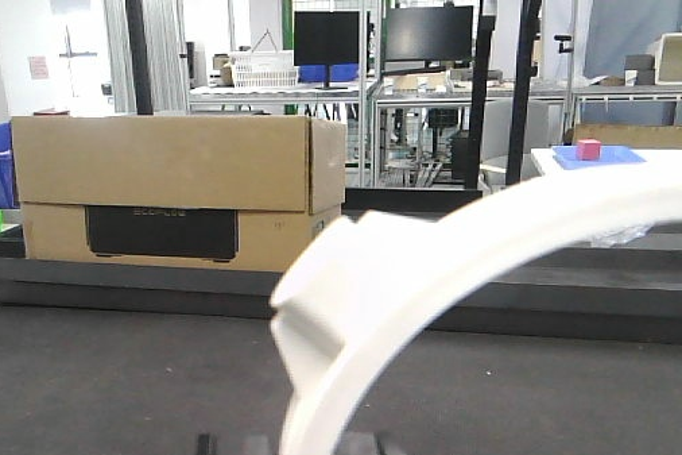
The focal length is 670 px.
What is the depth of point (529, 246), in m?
0.082
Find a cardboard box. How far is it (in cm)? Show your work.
Location: (190, 192)
Edges: (19, 193), (344, 193)
Span in the image = 344 - 19 = 325 px
Real span ≈ 50.1 cm
Depth = focal length · real span / span in the image = 670 · 50.1 / 325 = 103.3 cm
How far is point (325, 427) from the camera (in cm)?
8.3
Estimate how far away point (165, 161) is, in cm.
96.3
